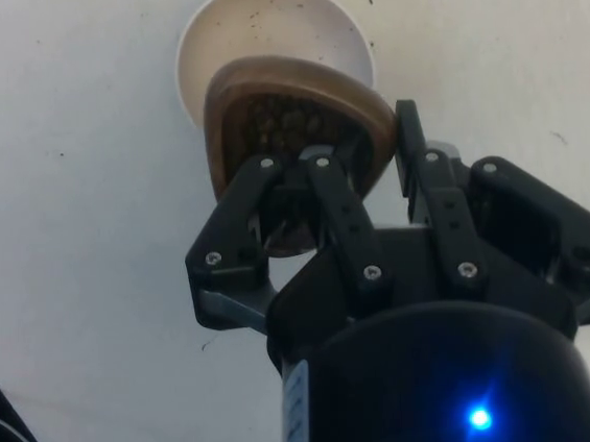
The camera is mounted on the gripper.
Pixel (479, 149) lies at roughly 44.7 cm from the camera.
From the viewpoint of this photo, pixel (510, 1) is 38.8 cm away.
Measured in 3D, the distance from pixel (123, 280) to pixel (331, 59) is 27.4 cm.
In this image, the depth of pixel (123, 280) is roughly 55.6 cm.
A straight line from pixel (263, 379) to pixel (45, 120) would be 31.0 cm long.
